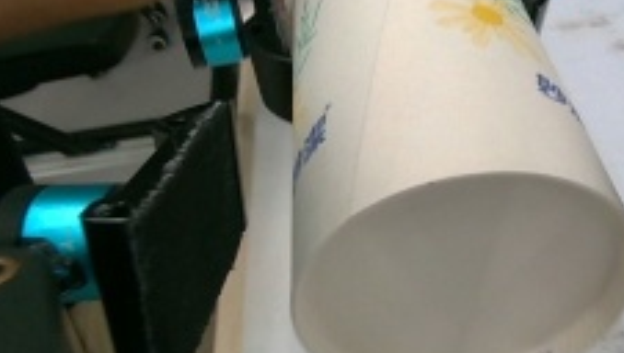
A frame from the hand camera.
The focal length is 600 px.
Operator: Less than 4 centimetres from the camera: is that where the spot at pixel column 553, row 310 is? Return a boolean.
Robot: false
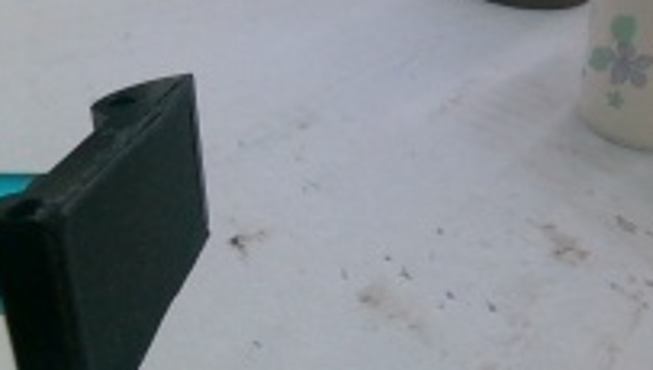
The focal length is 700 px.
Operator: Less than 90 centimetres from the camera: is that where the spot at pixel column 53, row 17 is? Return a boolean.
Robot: true
